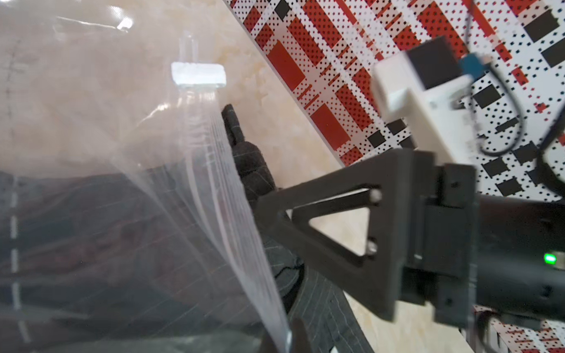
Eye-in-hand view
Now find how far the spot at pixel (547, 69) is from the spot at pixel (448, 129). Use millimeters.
~232 mm
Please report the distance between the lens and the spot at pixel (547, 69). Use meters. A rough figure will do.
~0.29 m
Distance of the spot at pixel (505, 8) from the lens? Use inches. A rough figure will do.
~11 in
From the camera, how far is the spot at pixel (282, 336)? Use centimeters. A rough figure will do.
~8 cm
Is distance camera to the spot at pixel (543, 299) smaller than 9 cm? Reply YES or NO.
NO
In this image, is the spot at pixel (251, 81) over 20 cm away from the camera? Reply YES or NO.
YES
